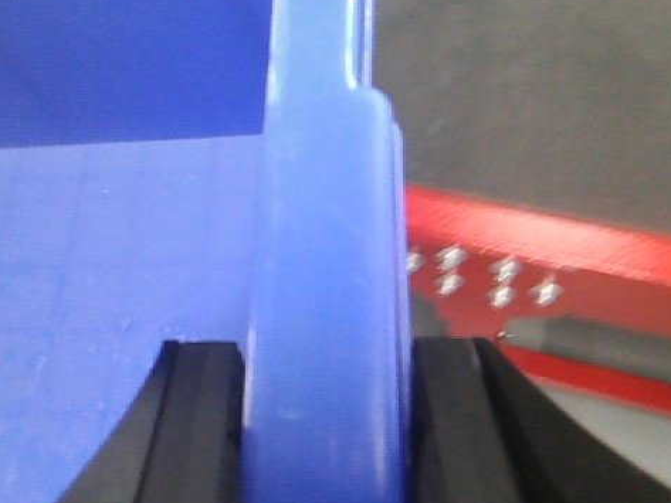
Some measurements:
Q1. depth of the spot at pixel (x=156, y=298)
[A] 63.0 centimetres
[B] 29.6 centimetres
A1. [B]

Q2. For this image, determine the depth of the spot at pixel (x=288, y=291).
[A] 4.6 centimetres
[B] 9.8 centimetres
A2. [B]

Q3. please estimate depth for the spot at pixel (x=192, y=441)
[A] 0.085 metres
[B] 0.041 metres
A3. [A]

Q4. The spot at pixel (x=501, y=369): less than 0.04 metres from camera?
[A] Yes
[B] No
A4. [B]

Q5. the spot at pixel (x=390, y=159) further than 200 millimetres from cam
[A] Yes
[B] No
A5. [B]

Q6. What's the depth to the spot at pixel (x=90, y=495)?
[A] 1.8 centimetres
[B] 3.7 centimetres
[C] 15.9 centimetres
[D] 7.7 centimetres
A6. [D]

